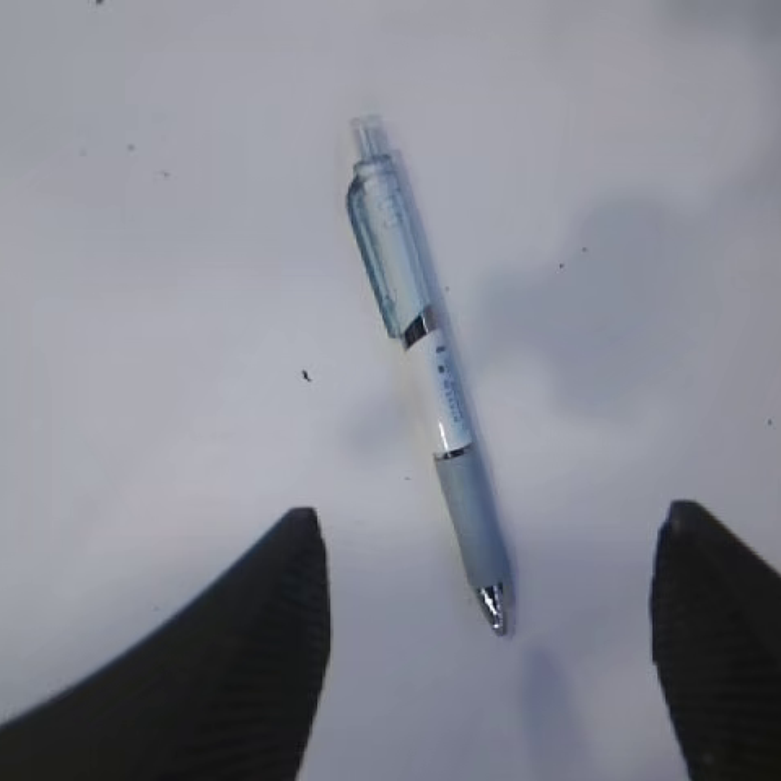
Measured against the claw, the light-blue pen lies left.
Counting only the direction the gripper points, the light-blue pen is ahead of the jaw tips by 105 mm.
